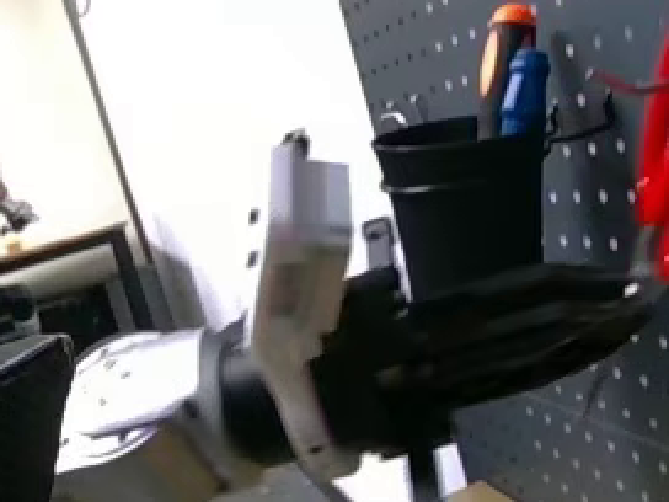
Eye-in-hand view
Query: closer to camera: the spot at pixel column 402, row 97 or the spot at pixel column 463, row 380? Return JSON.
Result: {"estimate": "spot at pixel column 463, row 380"}
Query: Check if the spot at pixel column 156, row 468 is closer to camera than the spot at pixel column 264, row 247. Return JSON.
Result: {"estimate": false}
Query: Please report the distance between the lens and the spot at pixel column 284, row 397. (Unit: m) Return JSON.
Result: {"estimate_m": 0.326}
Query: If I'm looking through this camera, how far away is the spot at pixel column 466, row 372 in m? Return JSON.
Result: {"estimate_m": 0.332}
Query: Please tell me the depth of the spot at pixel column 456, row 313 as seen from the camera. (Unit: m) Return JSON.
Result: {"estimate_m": 0.329}
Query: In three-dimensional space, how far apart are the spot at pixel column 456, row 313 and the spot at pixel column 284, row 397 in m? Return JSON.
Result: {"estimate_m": 0.065}
